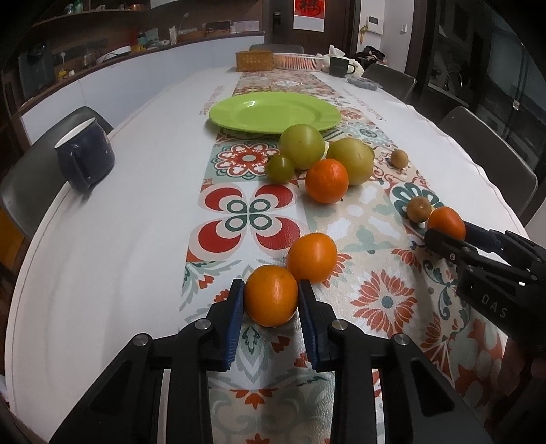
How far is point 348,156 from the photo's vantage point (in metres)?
0.18

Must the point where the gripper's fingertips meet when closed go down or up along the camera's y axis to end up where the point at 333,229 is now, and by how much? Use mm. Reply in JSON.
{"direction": "up", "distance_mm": 37}

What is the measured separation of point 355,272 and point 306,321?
0.08 m

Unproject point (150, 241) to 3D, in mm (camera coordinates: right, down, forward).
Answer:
(-106, 8, 164)

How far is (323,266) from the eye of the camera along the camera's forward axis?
4.96 inches

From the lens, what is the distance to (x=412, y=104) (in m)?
1.36

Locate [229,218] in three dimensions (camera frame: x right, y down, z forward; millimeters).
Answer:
(-36, -12, 179)

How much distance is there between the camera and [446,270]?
0.473 feet

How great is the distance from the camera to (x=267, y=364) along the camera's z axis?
10.9 cm

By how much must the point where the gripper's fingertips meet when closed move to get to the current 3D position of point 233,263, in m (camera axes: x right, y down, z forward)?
(-0.027, -0.011, 0.022)

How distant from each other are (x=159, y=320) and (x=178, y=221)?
90 millimetres

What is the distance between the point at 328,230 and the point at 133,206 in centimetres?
19.8

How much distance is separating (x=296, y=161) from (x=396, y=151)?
149 millimetres

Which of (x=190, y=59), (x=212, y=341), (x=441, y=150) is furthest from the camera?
(x=190, y=59)

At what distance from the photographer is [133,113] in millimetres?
422

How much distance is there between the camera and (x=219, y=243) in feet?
0.54

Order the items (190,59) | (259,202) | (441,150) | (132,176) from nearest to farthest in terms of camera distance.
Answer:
(259,202), (132,176), (441,150), (190,59)

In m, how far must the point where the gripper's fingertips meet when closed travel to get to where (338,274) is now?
0.05

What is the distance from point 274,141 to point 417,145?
27.9 centimetres

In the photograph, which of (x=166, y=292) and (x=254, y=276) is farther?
(x=166, y=292)

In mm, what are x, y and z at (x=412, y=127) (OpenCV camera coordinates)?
(336, -247, 367)

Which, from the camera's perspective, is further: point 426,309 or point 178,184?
point 178,184

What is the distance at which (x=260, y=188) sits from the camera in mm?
204

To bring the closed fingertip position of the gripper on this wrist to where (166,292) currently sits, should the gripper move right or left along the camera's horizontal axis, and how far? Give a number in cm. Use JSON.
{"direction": "left", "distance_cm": 7.6}

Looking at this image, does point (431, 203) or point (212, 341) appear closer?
point (212, 341)

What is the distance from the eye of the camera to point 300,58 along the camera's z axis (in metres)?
0.68

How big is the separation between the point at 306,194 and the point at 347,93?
516 mm
